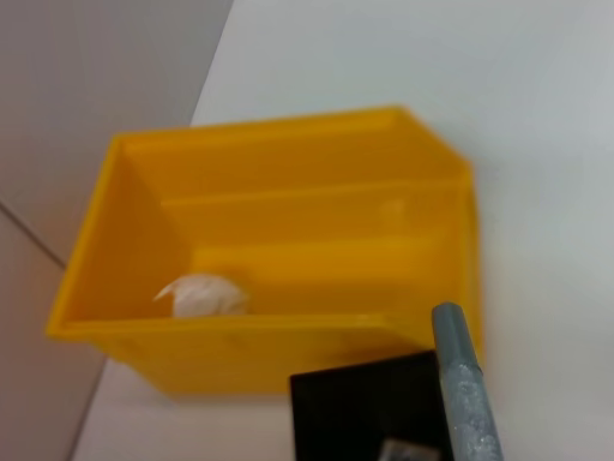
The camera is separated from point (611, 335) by 0.428 m.
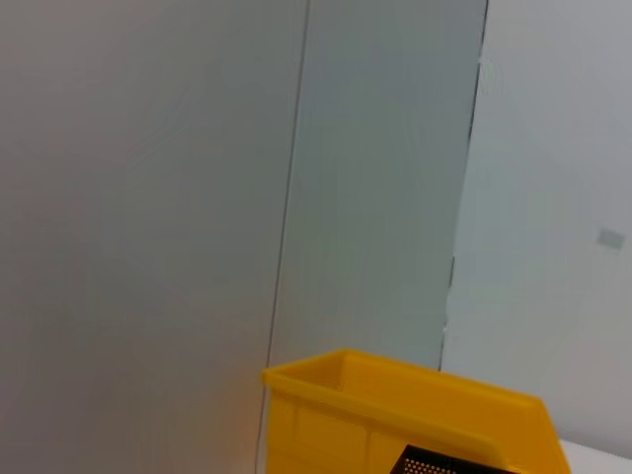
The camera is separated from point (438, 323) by 0.875 m.
